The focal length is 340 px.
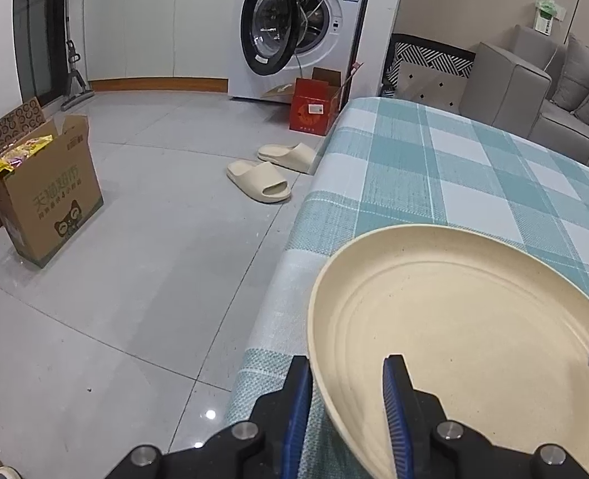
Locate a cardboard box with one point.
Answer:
[46, 202]

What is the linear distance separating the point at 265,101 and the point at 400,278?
1698 millimetres

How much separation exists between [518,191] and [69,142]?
3.318 ft

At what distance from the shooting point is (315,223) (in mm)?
243

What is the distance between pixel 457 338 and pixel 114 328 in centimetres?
72.0

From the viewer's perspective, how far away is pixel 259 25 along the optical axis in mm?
1374

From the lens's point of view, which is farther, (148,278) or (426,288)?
(148,278)

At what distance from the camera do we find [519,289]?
0.629 feet

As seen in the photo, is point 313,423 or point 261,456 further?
point 313,423

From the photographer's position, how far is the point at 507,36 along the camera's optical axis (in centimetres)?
148.7

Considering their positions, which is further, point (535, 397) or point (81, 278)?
point (81, 278)

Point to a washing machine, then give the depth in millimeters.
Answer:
[296, 18], 1110 millimeters

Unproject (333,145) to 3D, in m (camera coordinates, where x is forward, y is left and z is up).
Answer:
(0.349, -0.039, 0.100)

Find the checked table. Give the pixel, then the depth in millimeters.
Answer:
(463, 174), 330 millimeters

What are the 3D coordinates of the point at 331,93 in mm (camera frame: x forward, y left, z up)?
(1328, -134, 608)

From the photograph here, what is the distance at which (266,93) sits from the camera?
1.559 meters

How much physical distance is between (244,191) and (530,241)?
90.1 cm

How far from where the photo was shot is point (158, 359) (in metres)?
0.625

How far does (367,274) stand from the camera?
0.608 feet

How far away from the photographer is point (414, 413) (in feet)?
0.258

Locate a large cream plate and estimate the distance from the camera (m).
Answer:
(474, 352), 0.157 m
